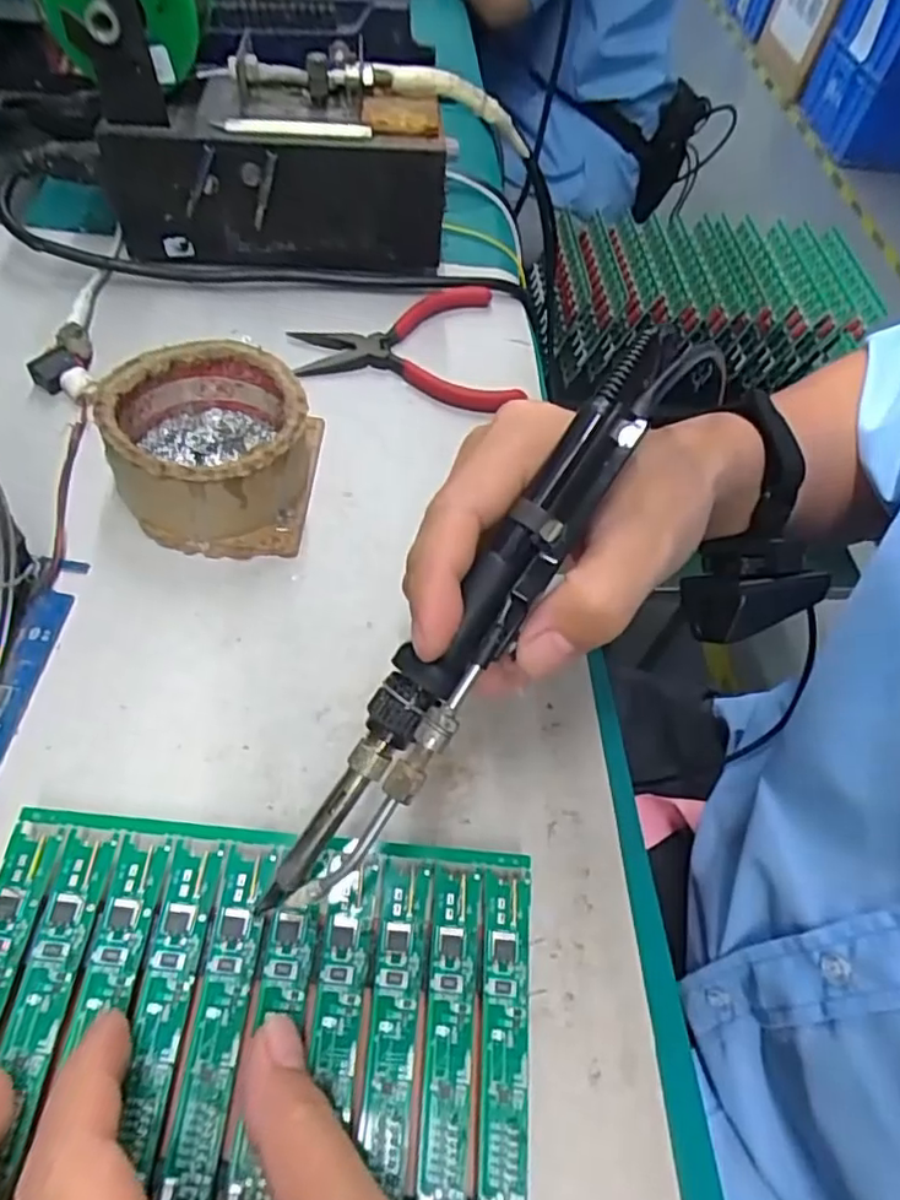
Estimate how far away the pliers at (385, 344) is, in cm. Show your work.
Edges: (306, 344), (492, 291)
Actual span parallel to the image plane ≈ 10.7 cm
Apparent span = √((492 − 306)² + (344 − 291)²) = 193 px
Focal length ≈ 730 px
Depth = focal length × actual span ÷ apparent span = 730 × 10.7 ÷ 193 = 40.5 cm
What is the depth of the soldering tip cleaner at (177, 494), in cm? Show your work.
Edges: (95, 426), (324, 426)
Actual span parallel to the image plane ≈ 10.1 cm
Apparent span = 324 − 95 = 229 px
Depth = focal length × actual span ÷ apparent span = 730 × 10.1 ÷ 229 = 32.2 cm
